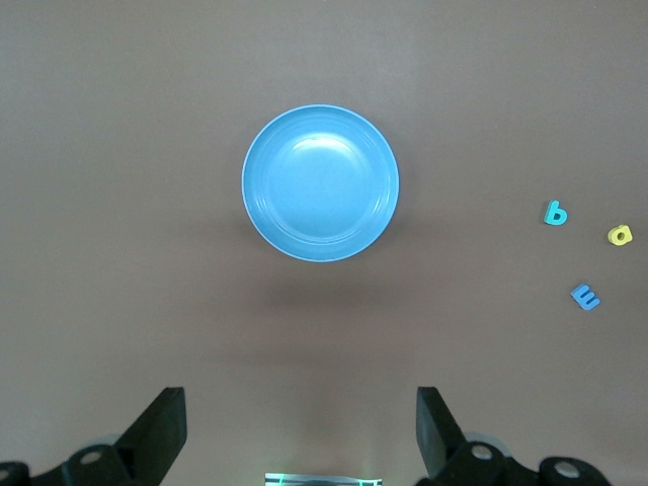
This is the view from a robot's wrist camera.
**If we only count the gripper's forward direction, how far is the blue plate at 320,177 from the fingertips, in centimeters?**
35.6 centimeters

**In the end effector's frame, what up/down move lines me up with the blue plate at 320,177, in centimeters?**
12.2 centimeters up

